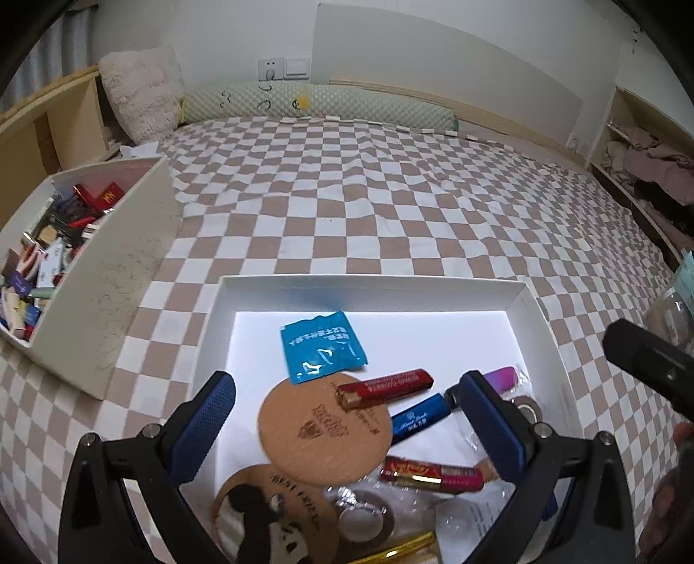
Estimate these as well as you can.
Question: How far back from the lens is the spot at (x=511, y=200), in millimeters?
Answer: 459 mm

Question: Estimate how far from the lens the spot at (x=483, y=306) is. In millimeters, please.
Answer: 270 mm

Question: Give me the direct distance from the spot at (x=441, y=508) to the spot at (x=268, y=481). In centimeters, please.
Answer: 12.1 cm

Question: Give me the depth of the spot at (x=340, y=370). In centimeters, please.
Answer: 21.5 cm

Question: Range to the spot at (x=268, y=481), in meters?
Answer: 0.144 m

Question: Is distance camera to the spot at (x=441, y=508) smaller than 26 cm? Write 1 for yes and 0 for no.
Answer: 1

